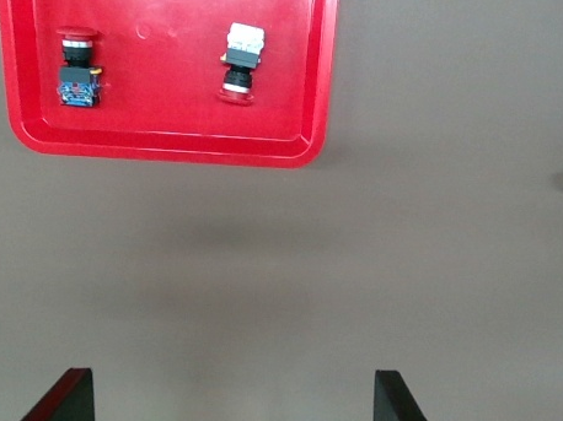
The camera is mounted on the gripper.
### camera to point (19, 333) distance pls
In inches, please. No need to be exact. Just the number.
24

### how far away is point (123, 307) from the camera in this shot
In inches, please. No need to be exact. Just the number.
24

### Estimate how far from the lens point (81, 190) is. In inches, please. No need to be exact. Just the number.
21

